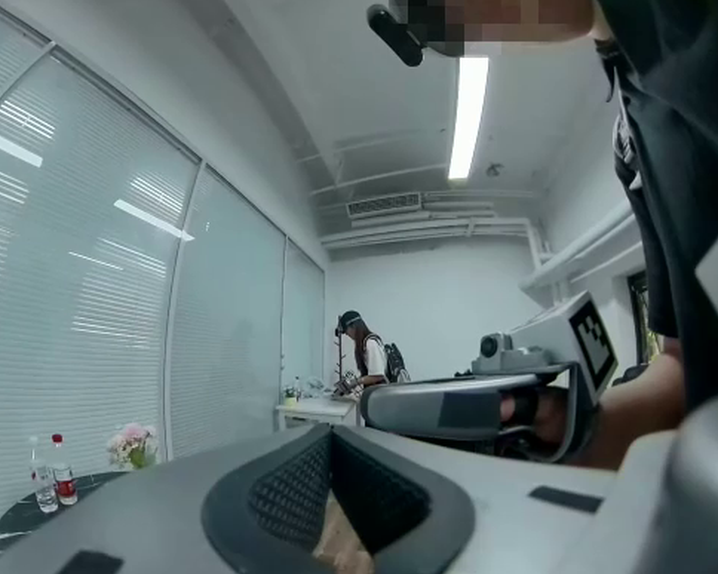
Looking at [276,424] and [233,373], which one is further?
[276,424]

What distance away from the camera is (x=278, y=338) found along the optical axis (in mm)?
1811

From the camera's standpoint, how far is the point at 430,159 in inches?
99.18

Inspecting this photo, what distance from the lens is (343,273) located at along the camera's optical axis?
3.246 meters

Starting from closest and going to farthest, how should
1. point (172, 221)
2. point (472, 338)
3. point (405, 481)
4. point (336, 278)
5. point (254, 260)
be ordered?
point (405, 481), point (172, 221), point (254, 260), point (472, 338), point (336, 278)

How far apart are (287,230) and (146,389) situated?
1855 mm

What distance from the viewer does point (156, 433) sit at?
64.5 cm

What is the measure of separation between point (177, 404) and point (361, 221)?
268.9cm

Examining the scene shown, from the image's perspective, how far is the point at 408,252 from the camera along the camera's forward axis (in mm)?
3198

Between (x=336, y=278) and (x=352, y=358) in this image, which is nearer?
(x=352, y=358)

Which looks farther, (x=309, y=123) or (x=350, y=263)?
(x=350, y=263)

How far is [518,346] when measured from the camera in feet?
0.510

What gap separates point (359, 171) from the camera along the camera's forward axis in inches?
106.59

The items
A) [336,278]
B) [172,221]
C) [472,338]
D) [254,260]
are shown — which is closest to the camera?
[172,221]

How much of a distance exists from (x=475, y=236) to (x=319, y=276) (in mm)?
2274

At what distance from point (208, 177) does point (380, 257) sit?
95.14 inches

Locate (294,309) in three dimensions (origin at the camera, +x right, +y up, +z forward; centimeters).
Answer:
(-64.7, -21.9, 217.4)

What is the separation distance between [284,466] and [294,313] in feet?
7.218

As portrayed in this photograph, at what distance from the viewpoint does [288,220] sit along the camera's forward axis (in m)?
2.241

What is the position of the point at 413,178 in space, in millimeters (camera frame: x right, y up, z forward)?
(727, 1423, 2849)

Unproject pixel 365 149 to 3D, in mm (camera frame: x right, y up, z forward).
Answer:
(109, 1581, 2411)

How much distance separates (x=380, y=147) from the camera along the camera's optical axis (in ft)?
7.870

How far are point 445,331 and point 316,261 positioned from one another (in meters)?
1.879
